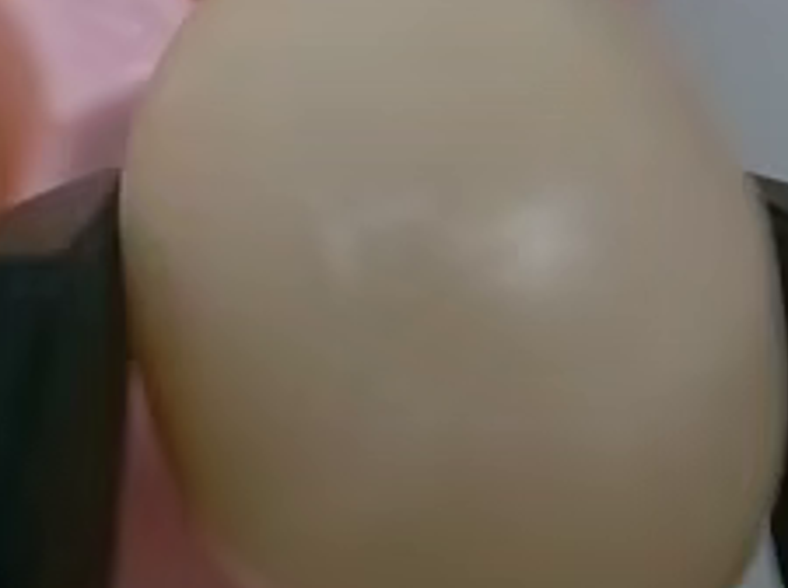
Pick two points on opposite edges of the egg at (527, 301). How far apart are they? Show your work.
Actual size ≈ 4.0 cm
Edge pixels: (139, 350), (771, 271)
Size in the image = √((771 − 139)² + (350 − 271)²) = 637 px
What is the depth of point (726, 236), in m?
0.083
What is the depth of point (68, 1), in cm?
12.2
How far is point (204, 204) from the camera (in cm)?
8.5
